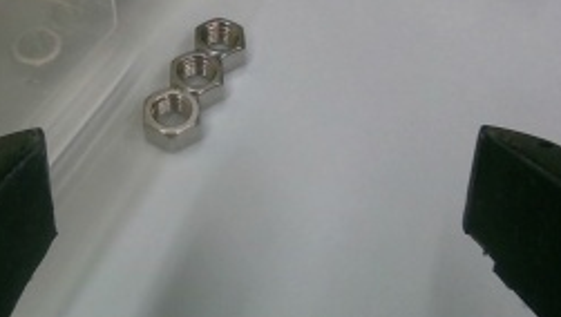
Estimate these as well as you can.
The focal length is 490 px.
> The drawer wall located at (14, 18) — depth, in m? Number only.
0.196
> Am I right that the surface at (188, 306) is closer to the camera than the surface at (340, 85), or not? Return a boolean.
true
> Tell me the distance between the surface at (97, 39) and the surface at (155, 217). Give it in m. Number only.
0.087
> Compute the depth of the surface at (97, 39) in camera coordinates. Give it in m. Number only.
0.198
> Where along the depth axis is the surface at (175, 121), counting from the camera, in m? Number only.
0.184
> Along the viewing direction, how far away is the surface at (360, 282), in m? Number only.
0.167
